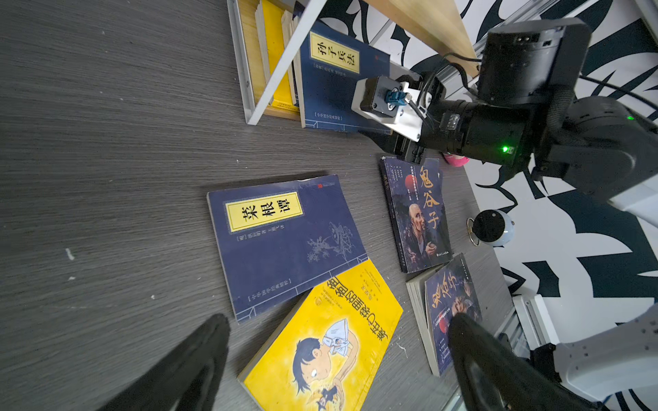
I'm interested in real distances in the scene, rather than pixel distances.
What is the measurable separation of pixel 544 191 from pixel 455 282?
427 millimetres

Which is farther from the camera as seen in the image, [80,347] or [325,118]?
[325,118]

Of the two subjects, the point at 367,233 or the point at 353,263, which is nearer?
the point at 353,263

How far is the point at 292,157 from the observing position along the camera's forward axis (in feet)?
1.133

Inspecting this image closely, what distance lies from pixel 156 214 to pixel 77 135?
90mm

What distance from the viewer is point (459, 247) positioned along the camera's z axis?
574 millimetres

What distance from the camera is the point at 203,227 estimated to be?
247 mm

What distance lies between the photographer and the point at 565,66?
18.3 cm

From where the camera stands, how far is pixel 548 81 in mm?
193

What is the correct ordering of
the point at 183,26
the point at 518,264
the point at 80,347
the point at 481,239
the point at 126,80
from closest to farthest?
the point at 80,347
the point at 126,80
the point at 183,26
the point at 481,239
the point at 518,264

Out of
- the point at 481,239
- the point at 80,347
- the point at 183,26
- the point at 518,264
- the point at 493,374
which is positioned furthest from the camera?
the point at 518,264

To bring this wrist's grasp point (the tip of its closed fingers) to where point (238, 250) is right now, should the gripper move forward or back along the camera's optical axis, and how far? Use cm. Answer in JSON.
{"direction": "forward", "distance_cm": 15.5}

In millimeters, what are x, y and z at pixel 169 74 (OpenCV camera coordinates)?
(-198, -134, 270)

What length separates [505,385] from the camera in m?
0.065

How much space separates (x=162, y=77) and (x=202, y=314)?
0.249m

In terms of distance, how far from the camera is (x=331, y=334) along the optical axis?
0.285 m

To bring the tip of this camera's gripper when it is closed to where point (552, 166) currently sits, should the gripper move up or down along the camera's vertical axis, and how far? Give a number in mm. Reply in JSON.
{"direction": "up", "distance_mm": 76}

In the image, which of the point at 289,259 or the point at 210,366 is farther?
the point at 289,259

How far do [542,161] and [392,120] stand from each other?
142mm

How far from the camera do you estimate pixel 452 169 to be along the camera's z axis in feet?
2.264

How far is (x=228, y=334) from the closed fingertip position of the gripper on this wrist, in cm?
4.7

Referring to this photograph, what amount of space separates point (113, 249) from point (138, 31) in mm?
230

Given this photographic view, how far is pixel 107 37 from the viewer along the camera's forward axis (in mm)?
242

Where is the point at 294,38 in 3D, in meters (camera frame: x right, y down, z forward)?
(-0.039, -0.130, 0.203)

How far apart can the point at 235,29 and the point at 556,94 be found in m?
0.386

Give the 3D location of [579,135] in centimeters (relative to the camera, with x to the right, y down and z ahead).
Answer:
(20.3, -4.7, 19.3)

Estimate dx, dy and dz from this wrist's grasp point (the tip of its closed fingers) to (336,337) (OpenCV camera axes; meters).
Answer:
(-0.001, 0.114, 0.194)
